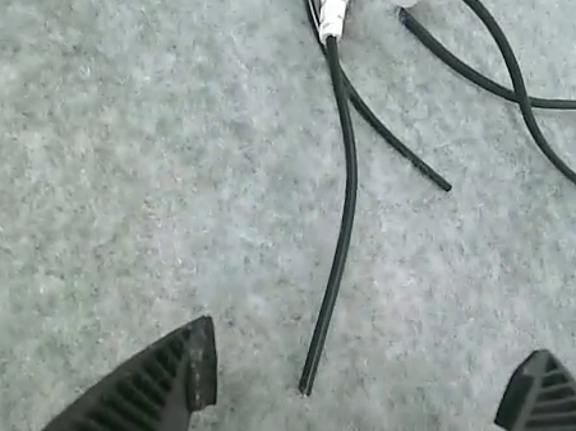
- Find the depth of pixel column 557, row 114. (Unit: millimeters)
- 291 mm, roughly.
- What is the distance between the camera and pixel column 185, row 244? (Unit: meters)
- Close to 0.175 m.
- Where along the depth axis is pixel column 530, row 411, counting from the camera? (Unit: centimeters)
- The camera is 10.1 cm from pixel column 530, row 411.
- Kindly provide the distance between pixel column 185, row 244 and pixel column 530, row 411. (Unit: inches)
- Roughly 4.2 in in a straight line.
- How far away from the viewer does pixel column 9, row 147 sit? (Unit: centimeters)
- 15.9 cm or so.
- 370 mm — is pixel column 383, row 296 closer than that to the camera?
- Yes.
